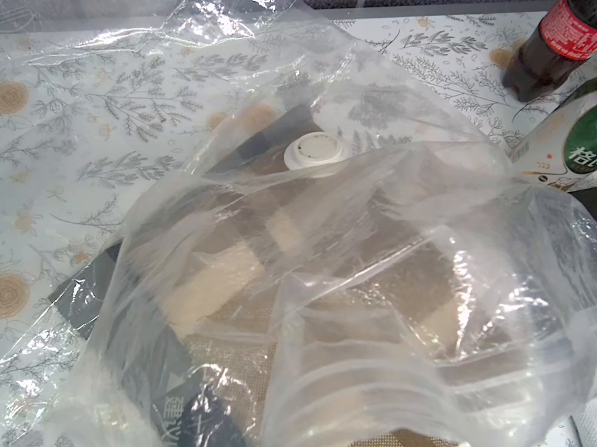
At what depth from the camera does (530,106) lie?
502 mm

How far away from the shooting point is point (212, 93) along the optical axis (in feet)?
1.406

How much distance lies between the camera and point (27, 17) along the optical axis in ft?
1.337

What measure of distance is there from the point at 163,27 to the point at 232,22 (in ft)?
0.269

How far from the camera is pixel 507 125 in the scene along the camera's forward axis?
1.586ft

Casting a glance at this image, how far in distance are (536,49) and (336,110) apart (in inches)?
8.85

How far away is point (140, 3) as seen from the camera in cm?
44.3

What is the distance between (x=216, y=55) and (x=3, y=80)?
23.4 centimetres

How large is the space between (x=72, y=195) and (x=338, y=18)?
388 millimetres

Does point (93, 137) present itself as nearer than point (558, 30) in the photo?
Yes

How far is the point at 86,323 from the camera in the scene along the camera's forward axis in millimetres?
308

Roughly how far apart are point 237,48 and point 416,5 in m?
0.273

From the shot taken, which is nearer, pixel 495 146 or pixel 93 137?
pixel 93 137

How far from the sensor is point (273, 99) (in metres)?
0.439

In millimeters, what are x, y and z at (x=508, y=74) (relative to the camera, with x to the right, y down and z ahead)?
(250, -166, 505)

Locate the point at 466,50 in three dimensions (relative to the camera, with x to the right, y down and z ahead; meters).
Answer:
(0.207, -0.201, 0.522)

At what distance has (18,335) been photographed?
295 mm

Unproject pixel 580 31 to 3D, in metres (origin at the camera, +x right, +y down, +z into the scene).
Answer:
(0.272, -0.173, 0.419)

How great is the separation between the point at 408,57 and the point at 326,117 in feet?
0.469

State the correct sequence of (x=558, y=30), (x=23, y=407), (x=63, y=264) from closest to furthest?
(x=23, y=407) → (x=63, y=264) → (x=558, y=30)

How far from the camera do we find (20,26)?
40.7cm

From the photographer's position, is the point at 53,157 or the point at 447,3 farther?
the point at 447,3

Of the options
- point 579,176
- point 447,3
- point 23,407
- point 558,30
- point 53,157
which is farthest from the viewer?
point 447,3
